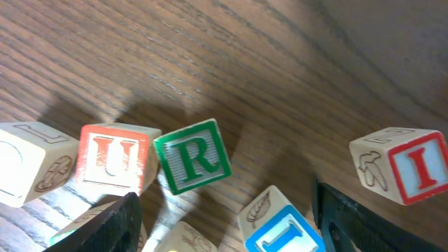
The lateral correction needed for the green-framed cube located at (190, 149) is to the left.
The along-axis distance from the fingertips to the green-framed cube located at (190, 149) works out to 0.019m.
